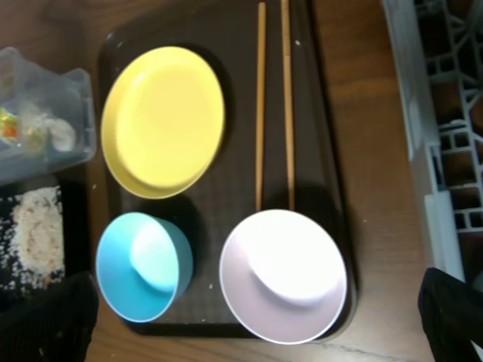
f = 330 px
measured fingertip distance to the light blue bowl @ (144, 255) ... 35.1 centimeters
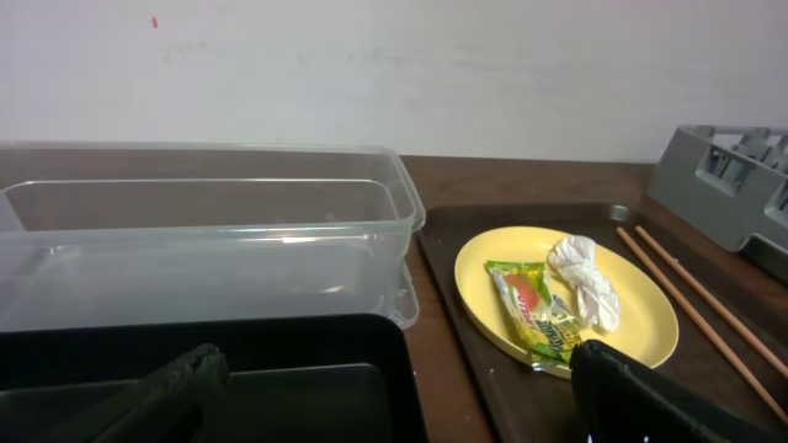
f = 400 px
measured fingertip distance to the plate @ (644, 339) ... 30.7 centimeters
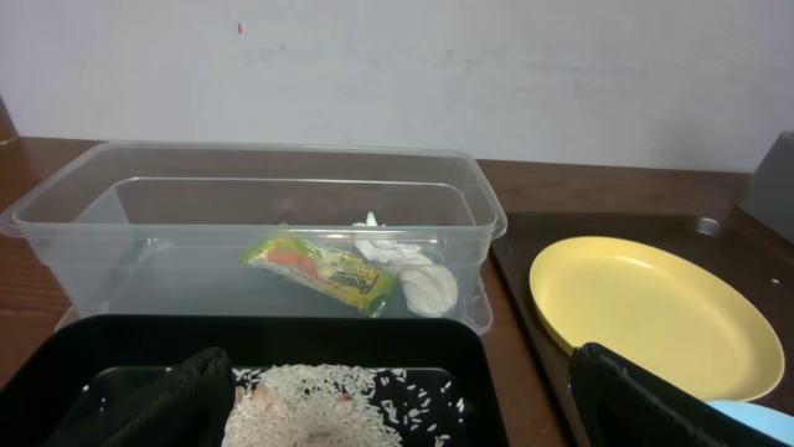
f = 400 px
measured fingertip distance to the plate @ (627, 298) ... 33.2 centimeters
